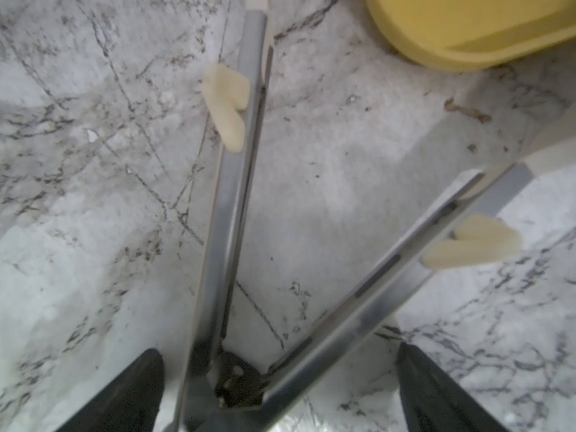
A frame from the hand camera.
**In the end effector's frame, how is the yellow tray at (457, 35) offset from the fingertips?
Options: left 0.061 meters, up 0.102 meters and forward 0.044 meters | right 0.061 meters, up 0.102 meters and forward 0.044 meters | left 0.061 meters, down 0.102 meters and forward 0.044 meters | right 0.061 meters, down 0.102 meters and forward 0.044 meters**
right 0.061 meters, up 0.102 meters and forward 0.044 meters

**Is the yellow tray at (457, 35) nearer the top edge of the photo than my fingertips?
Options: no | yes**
yes

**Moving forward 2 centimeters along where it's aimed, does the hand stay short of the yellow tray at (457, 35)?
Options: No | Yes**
Yes

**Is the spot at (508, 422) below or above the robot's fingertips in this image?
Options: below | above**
below

